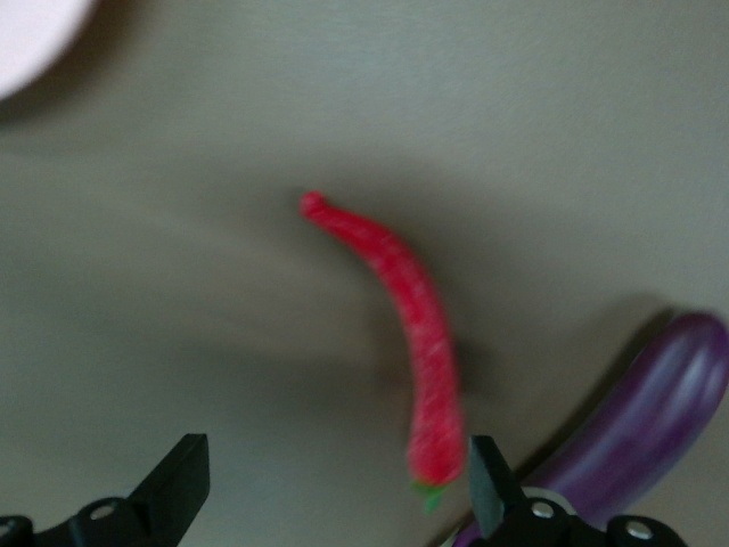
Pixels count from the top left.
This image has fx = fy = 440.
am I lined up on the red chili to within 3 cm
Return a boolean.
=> false
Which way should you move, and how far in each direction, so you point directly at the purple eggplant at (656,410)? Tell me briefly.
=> Jog 13.8 cm right and 0.1 cm up.
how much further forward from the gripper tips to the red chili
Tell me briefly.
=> Roughly 4.8 cm ahead of the tips.
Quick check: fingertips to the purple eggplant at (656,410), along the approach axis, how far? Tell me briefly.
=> That'd be 3.0 cm.
